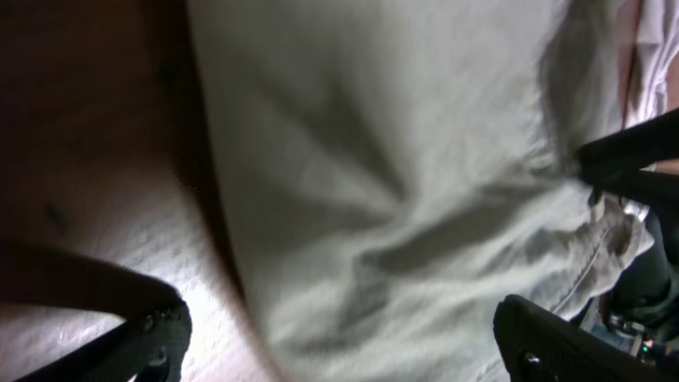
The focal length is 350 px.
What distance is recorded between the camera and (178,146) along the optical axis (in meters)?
0.09

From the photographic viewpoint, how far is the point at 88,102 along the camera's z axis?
7.4cm

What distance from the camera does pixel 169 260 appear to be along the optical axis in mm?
94

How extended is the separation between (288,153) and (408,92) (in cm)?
5.9

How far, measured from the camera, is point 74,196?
0.08 m

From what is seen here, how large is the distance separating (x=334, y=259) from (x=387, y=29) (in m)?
0.09

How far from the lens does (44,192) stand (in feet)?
0.24

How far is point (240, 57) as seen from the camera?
0.09 metres

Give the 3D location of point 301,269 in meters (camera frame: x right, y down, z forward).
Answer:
(-0.013, 0.027, 0.122)

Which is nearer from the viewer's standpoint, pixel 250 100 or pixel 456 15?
pixel 250 100

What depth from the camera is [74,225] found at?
0.255ft

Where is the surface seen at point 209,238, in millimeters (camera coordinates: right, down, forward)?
(-37, 14, 100)

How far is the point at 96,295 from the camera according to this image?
0.274ft

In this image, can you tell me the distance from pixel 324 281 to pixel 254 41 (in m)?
0.09

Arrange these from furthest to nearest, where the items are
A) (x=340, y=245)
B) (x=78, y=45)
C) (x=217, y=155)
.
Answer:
(x=340, y=245)
(x=217, y=155)
(x=78, y=45)

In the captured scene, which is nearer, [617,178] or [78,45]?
[78,45]

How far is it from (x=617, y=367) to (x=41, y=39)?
0.12 m

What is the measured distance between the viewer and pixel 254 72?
0.10 metres

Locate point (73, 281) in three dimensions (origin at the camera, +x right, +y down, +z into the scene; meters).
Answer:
(-0.061, 0.021, 0.080)

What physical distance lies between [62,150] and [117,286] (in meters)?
0.04

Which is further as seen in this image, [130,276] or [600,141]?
[600,141]

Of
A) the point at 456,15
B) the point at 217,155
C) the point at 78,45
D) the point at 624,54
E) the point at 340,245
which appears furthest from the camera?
the point at 624,54
